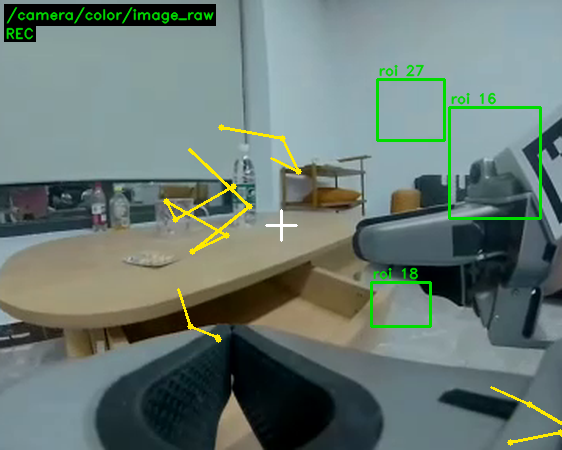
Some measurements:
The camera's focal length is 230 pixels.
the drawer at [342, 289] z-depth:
39.2 cm.
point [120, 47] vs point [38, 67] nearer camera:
Point [38, 67].
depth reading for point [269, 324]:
35.7 cm.
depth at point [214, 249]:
40.8 cm.
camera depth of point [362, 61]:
197.0 cm.
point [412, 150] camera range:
190.2 cm.
